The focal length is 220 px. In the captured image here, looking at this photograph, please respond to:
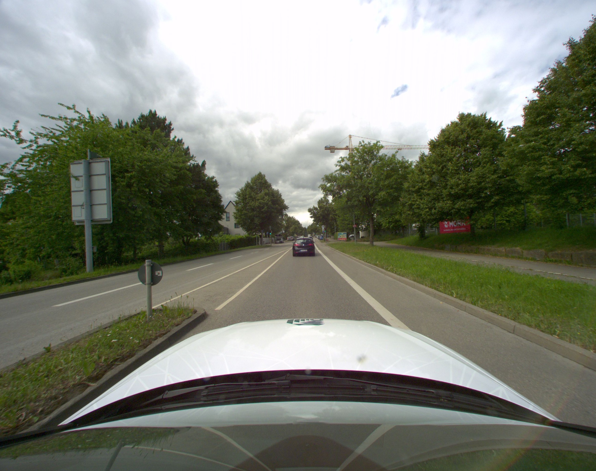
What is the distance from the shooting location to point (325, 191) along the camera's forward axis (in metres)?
23.7

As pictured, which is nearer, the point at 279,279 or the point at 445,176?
the point at 279,279

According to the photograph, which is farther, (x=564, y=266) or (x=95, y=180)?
(x=95, y=180)

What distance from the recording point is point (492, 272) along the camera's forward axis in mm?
6444

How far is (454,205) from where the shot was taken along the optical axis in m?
15.9

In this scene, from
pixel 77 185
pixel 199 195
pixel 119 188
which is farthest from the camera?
pixel 199 195

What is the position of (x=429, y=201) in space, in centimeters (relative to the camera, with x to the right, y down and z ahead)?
(999, -251, 1755)

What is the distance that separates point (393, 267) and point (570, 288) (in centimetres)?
503

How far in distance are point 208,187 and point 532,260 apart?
3022 centimetres

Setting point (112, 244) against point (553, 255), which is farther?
point (112, 244)

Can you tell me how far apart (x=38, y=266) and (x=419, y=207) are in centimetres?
3139

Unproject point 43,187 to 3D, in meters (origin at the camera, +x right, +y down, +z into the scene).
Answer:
(-17.10, -3.03, 14.72)

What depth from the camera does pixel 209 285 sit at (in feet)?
23.1

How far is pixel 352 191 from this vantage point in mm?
21911

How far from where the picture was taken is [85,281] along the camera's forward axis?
9.78 metres

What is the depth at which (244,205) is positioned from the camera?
3753 centimetres

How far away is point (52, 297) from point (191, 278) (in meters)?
3.81

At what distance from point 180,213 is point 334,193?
16794 mm

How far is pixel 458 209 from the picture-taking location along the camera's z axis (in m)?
17.6

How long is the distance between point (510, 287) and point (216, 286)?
25.0 ft

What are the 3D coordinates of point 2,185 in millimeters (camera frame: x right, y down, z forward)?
(-17701, -2845, 13185)

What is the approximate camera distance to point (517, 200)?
16.3m

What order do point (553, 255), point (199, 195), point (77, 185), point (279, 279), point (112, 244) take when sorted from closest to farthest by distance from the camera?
point (279, 279) → point (553, 255) → point (77, 185) → point (112, 244) → point (199, 195)
